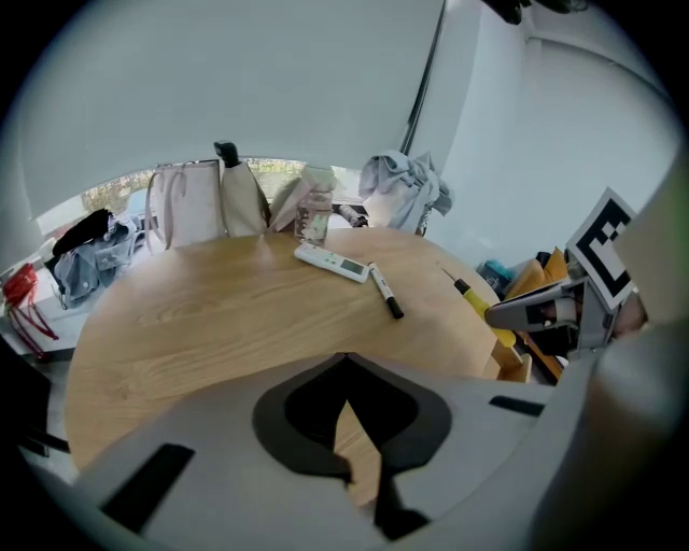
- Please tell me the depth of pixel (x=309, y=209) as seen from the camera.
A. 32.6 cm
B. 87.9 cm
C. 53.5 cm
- A
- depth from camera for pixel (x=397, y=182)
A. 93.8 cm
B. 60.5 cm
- B
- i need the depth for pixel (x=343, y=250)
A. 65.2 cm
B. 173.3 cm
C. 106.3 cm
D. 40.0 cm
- D
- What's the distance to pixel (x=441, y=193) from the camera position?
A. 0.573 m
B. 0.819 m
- A
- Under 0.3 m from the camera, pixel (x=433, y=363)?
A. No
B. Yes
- B
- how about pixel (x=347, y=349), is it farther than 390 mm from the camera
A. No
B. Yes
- A
